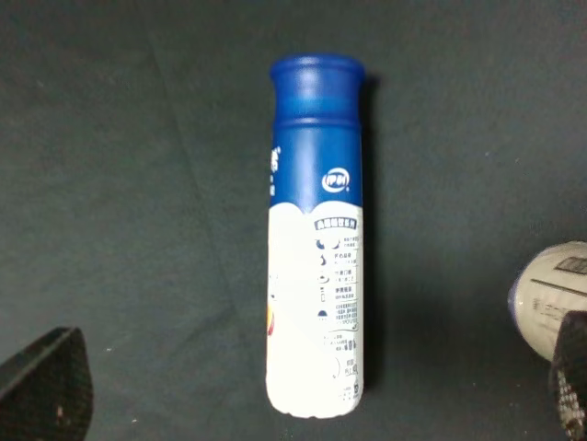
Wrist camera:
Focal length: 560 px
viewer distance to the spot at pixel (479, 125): 12.6 in
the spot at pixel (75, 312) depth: 12.8 in
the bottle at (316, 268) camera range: 10.7 in
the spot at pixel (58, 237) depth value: 12.8 in
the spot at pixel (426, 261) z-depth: 12.6 in
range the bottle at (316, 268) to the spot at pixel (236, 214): 2.9 in
